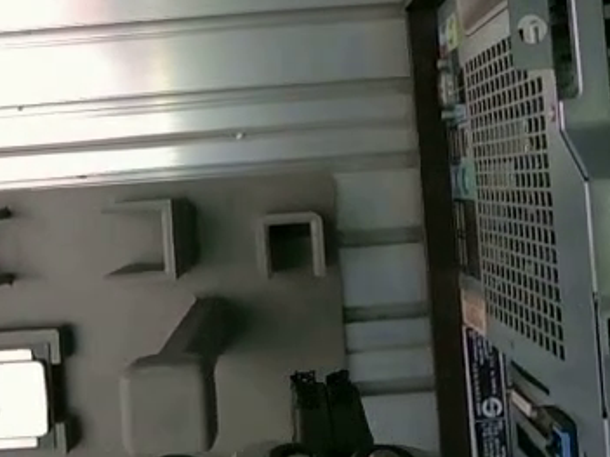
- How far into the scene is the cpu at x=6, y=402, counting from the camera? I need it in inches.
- Its depth is about 13.6 in.
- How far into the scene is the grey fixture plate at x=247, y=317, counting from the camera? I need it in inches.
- Its depth is about 14.3 in.
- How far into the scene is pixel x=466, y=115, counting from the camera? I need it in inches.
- Its depth is about 12.1 in.
